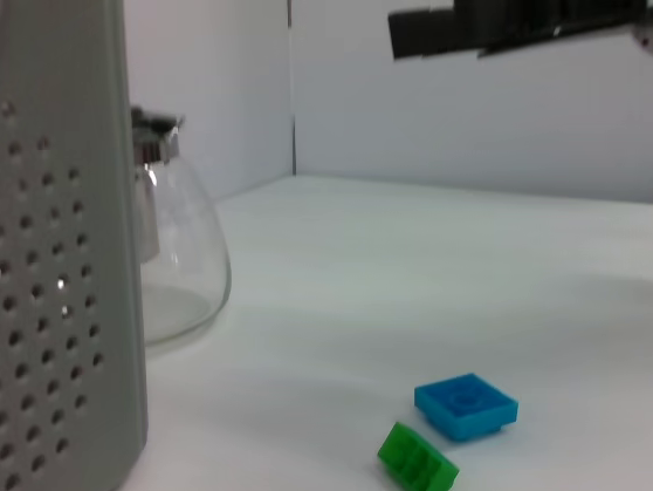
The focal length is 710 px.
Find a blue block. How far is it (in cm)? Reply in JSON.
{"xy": [465, 407], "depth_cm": 29.9}
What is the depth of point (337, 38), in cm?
77.3
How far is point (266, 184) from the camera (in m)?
0.791
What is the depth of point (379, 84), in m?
0.773
